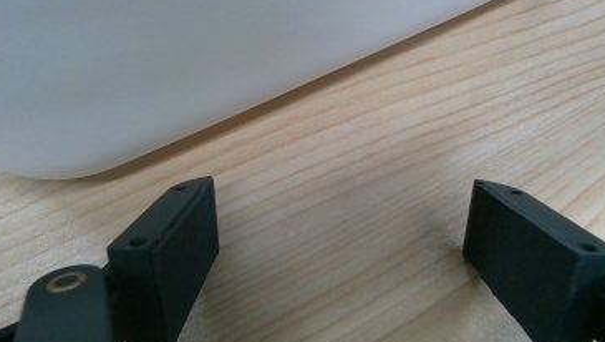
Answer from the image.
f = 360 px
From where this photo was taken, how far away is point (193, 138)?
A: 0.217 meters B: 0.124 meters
B
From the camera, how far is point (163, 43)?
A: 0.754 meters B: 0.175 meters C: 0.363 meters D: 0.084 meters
D
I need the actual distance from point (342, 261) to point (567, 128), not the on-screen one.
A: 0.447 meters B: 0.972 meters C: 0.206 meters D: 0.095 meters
D
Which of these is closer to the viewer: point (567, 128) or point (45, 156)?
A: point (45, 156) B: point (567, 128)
A
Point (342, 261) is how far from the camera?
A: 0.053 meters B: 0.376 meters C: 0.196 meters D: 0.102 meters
D
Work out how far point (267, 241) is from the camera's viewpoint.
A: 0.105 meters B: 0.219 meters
A
